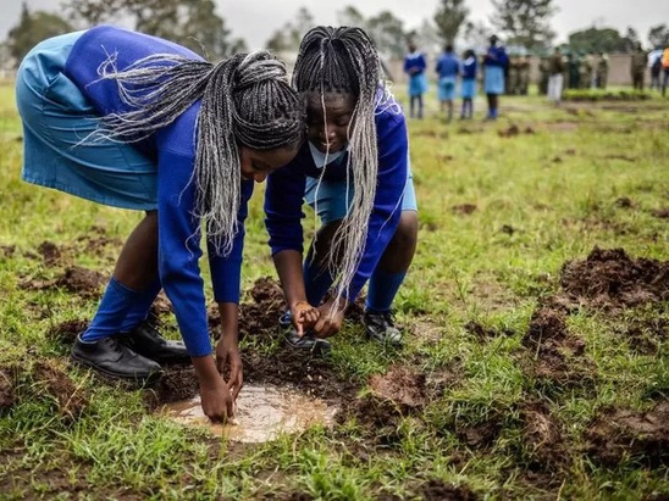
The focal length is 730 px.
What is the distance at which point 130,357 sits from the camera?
9.73 ft

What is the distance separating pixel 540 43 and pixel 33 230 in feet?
206

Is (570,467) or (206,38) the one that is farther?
(206,38)

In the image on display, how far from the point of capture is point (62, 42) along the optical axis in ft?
8.73

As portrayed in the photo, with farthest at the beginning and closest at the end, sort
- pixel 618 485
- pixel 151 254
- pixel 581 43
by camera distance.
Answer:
pixel 581 43 > pixel 151 254 > pixel 618 485

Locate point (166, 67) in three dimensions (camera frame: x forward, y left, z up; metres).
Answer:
(2.48, 0.58, 0.63)

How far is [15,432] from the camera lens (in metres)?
2.45

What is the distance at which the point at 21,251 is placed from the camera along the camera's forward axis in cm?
452

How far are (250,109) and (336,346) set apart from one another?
1.43 metres

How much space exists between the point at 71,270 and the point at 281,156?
2.20 m

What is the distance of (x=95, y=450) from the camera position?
7.80 ft

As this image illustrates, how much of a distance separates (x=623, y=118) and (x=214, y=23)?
2252 inches

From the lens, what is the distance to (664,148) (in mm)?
9015

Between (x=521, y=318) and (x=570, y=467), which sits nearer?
(x=570, y=467)

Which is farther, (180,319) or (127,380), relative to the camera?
(127,380)

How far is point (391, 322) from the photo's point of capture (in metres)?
3.52

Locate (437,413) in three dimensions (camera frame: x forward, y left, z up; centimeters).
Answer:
(268, -38, -60)

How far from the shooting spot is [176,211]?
7.37 feet

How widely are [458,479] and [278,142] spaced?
1.20 meters

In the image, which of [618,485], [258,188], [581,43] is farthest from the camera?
[581,43]

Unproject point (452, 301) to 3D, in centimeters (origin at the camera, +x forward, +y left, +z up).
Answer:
(397, -63, -28)

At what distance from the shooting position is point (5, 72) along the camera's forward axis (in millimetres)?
61870

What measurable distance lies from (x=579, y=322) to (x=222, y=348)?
71.0 inches
